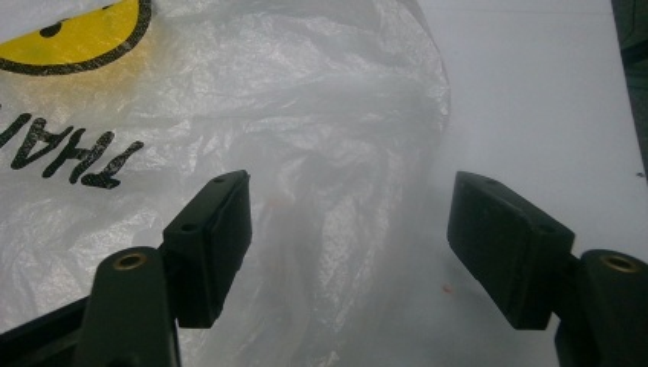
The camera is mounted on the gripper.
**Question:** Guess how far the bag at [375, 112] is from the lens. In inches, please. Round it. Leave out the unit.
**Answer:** 5

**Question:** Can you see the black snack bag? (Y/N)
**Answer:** N

